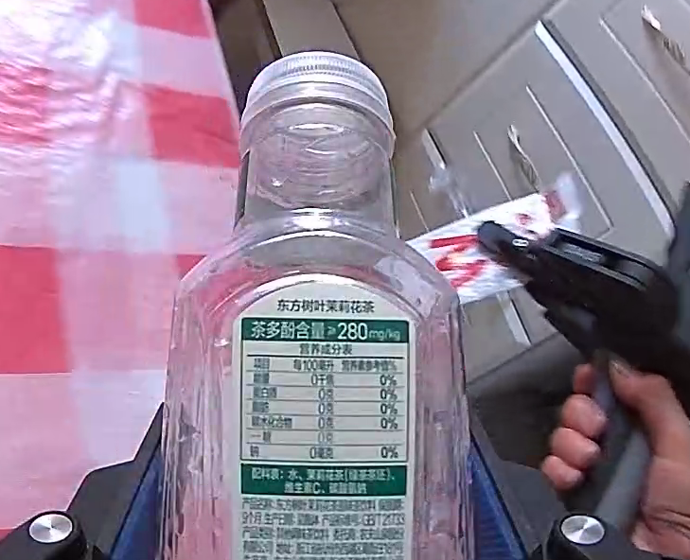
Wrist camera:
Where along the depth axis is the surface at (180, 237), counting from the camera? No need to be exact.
Roughly 26 centimeters from the viewpoint.
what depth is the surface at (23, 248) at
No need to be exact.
21 centimeters from the camera.
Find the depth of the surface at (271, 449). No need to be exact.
About 9 centimeters from the camera.
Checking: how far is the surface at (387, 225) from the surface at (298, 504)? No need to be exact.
Close to 6 centimeters.
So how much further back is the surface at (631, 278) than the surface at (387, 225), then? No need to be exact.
Around 15 centimeters deeper.
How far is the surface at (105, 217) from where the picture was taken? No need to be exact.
The surface at (105, 217) sits about 24 centimeters away.
